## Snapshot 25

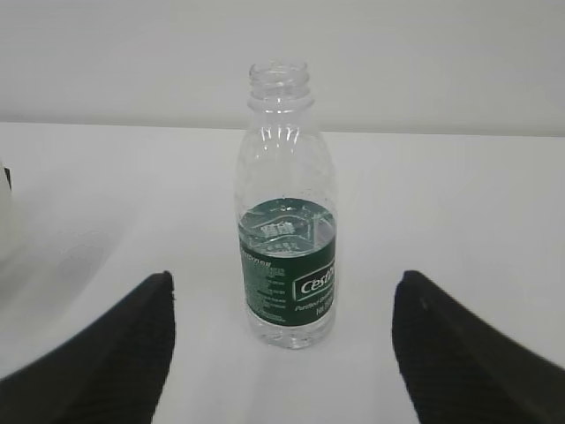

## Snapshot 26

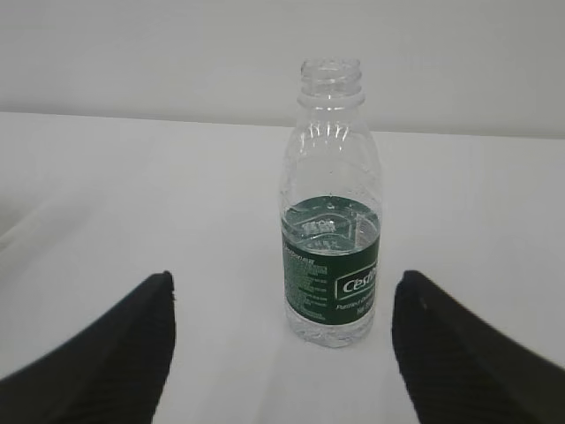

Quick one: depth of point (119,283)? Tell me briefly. About 36.0 centimetres.
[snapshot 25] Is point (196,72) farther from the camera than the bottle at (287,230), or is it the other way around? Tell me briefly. point (196,72)
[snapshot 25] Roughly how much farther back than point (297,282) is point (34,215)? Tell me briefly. Roughly 18.4 centimetres.
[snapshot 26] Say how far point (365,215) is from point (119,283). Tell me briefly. I'd say 22.1 centimetres.
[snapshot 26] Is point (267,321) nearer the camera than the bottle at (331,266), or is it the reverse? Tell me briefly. The bottle at (331,266) is closer.
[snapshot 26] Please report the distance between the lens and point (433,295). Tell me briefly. 10.0 centimetres from the camera.
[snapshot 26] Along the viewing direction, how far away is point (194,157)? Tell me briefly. It's roughly 53.4 centimetres from the lens.
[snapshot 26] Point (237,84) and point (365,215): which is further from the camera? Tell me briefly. Point (237,84) is further away.
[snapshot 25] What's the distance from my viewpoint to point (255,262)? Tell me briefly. Maybe 26.1 centimetres.
